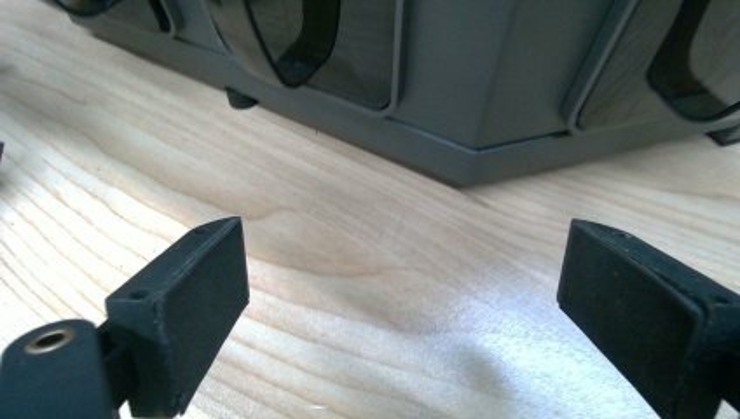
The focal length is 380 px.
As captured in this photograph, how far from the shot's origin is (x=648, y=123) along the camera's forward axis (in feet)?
0.48

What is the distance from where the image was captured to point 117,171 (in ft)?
0.57

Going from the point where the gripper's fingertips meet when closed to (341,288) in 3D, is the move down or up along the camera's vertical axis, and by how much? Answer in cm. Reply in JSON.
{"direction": "down", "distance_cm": 2.3}

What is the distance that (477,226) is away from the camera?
15.2 cm

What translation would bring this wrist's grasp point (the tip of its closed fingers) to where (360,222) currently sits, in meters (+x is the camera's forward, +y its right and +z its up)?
(0.042, -0.012, 0.001)

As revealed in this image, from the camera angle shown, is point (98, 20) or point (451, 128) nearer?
point (451, 128)

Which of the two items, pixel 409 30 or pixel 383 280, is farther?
pixel 383 280

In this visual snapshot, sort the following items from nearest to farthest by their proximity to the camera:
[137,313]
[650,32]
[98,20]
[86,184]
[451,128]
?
1. [137,313]
2. [650,32]
3. [451,128]
4. [86,184]
5. [98,20]

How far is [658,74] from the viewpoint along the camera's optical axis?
0.394 feet

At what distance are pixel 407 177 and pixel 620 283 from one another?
0.334ft

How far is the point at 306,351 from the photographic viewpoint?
12.7 cm

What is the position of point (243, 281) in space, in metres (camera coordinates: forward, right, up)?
(0.093, -0.031, -0.018)

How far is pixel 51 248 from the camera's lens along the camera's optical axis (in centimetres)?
15.1

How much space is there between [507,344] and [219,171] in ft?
0.45

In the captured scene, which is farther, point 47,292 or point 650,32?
point 47,292

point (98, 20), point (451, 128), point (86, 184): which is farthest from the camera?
point (98, 20)

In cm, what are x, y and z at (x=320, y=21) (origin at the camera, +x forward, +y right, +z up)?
(12.1, -1.6, 6.0)

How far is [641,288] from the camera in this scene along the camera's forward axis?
0.228 ft

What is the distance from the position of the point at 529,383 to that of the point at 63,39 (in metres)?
0.31

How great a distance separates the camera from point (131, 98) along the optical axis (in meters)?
0.20

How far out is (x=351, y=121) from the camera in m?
0.15

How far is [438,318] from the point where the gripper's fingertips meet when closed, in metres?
0.04

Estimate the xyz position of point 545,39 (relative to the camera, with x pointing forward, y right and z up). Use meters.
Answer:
(0.102, 0.048, 0.046)

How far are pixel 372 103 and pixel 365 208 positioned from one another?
1.72 inches

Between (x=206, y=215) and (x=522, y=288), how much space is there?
0.13 meters

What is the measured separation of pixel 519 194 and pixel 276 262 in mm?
103

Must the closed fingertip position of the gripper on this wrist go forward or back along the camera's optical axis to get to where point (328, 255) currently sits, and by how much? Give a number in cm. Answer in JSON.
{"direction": "forward", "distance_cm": 3.4}
